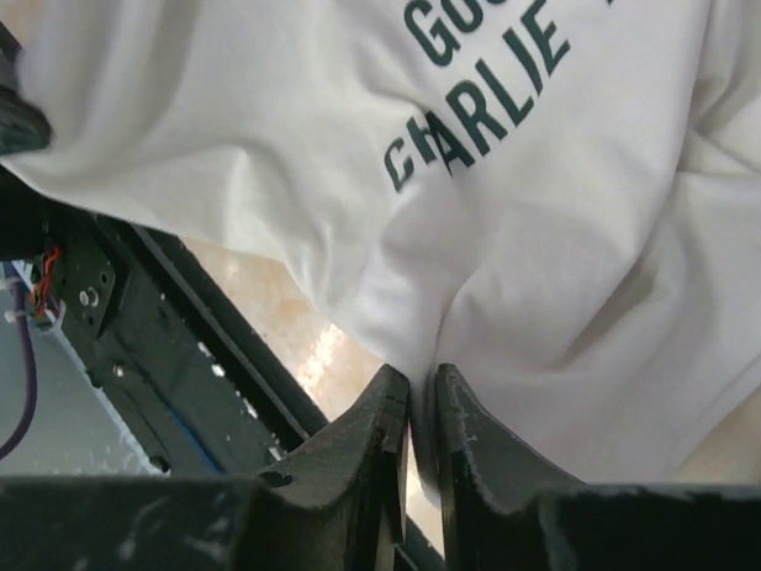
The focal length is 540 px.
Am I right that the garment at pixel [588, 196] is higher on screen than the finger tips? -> yes
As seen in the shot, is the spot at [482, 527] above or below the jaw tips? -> below
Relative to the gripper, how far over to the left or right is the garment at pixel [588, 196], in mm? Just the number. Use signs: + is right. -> 54
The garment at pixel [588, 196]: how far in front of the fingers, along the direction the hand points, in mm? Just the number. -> 55
